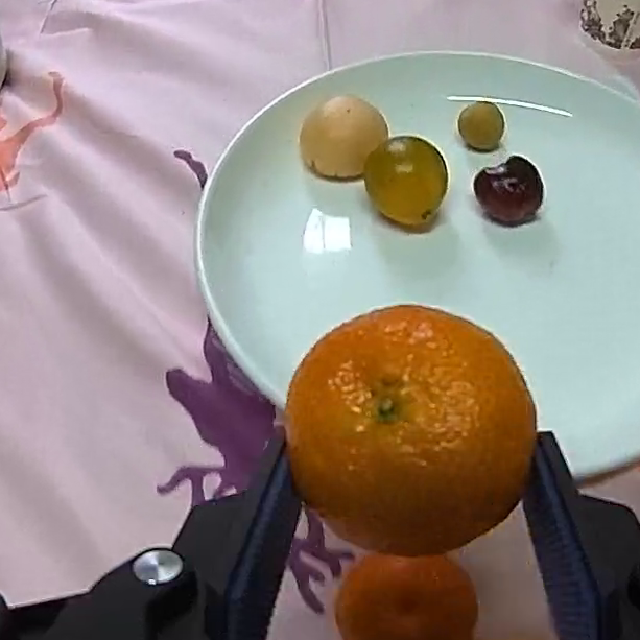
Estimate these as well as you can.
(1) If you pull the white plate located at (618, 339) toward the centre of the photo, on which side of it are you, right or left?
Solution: Left.
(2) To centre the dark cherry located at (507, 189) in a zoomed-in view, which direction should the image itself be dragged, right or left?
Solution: Left.
